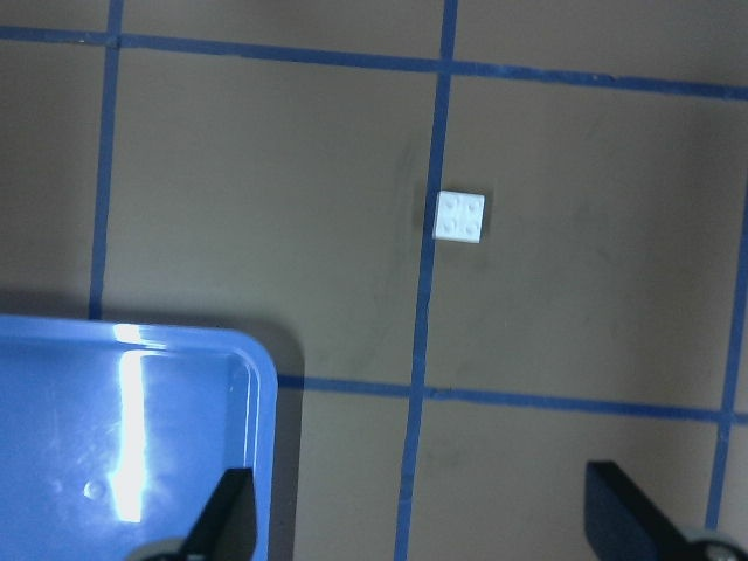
### How far past the fingertips, in the pointing direction, is the blue tray at (x=263, y=386) (cm)? Answer in JSON.
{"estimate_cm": 21}

### The blue tray at (x=263, y=386) left of the gripper? Answer in JSON.
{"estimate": true}

